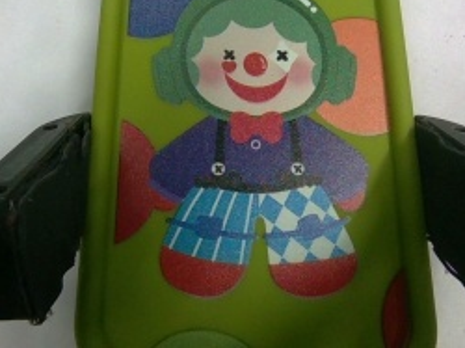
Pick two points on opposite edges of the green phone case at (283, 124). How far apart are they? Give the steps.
True size ≈ 6.5 cm
Opposite edges: (93, 124), (411, 124)
Size in the image = 411 - 93 = 318 px
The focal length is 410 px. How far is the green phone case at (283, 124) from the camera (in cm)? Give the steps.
Distance = focal length × true size / size in the image = 410 × 6.5 / 318 = 8.4 cm
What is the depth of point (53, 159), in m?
0.072
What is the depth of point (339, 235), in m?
0.078
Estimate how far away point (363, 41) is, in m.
0.087
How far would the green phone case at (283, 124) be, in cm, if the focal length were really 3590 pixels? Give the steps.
Distance = focal length × true size / size in the image = 3590 × 6.5 / 318 = 73.4 cm
